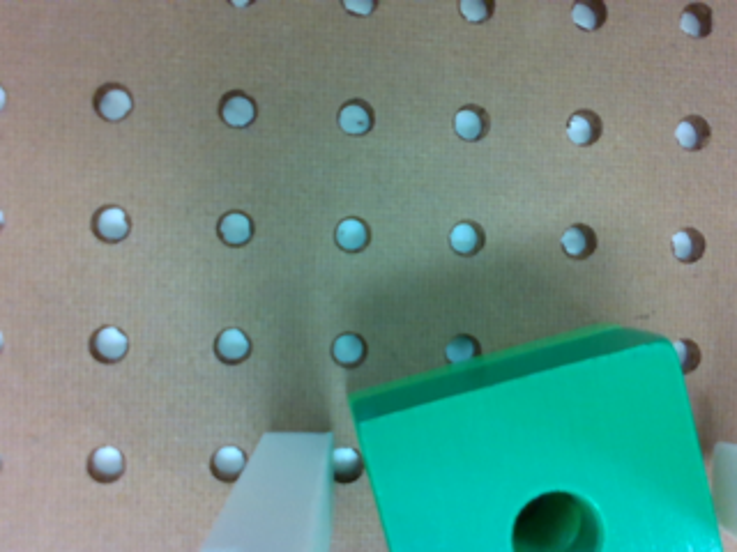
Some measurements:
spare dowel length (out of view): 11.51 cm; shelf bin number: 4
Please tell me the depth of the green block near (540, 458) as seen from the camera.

Around 12.8 centimeters.

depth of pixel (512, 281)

Around 15.8 centimeters.

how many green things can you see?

just one

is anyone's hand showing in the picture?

no, there's no hand in view.

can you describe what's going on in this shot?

a green block with a round hole in its face sits at the bottom of the view, between two pale gripper fingers. behind it is a brown board covered in rows of evenly spaced round holes.

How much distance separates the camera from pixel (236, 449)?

Around 15.4 centimeters.

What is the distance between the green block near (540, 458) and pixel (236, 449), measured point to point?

Around 6.5 centimeters.

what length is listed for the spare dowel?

the spare dowel is listed as 11.51 cm long.

